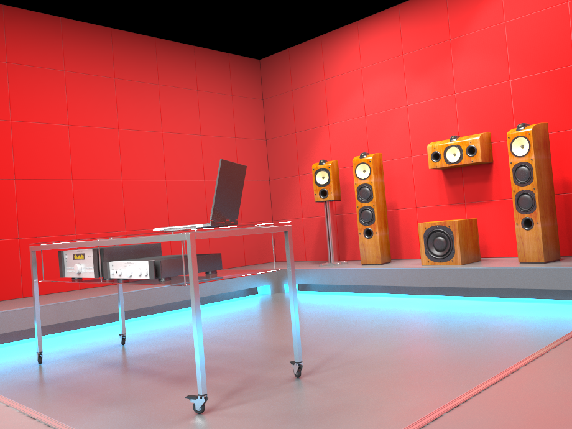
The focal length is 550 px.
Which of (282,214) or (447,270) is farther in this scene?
(282,214)

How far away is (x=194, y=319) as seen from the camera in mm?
2043

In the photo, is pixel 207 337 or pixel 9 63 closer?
pixel 207 337

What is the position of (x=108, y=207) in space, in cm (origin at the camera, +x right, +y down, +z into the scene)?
(-169, -6, 521)

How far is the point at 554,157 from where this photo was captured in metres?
4.47

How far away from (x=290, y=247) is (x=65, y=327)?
103 inches

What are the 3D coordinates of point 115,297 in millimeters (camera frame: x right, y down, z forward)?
(-1344, 656, 4340)

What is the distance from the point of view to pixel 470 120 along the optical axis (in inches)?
195

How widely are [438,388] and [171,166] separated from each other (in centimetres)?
420

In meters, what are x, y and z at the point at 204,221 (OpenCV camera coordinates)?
(-0.89, 0.08, 6.01)

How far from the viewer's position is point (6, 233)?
14.9 feet

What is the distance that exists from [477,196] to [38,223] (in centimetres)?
386

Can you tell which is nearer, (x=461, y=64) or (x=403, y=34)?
(x=461, y=64)

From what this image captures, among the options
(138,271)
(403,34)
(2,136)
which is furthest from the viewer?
(403,34)

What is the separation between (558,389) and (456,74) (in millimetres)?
4209

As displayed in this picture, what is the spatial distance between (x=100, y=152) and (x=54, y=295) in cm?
140

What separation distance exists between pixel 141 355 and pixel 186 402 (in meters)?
1.03

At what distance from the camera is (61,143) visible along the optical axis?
493 cm

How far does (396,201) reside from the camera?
5519 mm

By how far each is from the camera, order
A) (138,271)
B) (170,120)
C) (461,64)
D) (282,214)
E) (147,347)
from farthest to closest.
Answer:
(282,214), (170,120), (461,64), (147,347), (138,271)

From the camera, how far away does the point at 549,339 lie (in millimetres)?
2782

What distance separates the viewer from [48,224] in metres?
4.80

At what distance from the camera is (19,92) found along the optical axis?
4.70 metres
